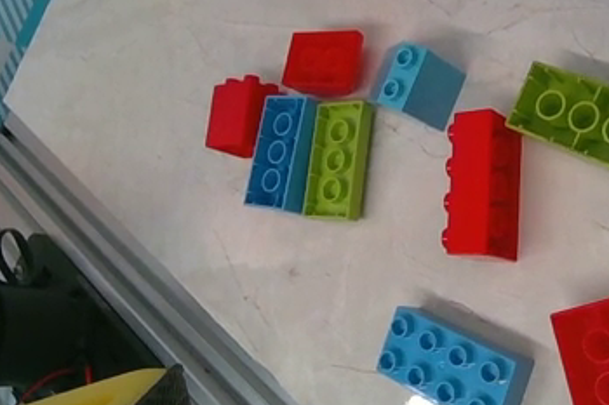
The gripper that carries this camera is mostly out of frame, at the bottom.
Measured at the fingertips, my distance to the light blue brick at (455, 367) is 8 inches.
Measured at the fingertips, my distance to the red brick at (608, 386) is 7 inches.
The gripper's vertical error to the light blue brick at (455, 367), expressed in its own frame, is 5 inches down.
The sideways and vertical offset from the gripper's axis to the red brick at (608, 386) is 3 inches right and 5 inches down.
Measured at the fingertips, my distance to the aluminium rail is 14 inches.
